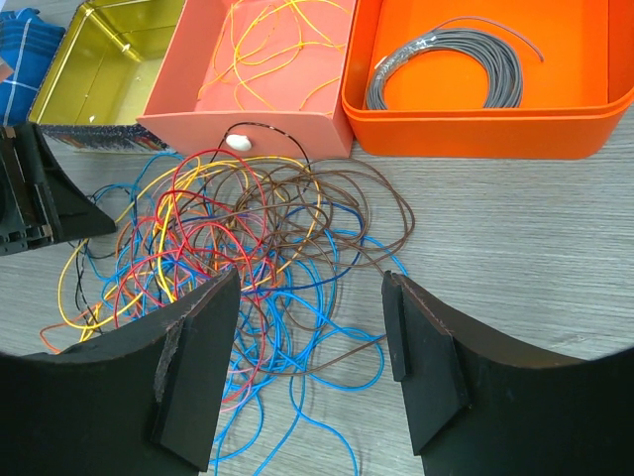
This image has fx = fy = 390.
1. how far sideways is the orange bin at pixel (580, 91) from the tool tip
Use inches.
7.7 inches to the right.
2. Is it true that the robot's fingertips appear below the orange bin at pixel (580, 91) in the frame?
Yes.
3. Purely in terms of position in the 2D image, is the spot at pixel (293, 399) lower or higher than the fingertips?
Lower.
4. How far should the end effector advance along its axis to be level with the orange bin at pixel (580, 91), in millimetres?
Roughly 185 millimetres.
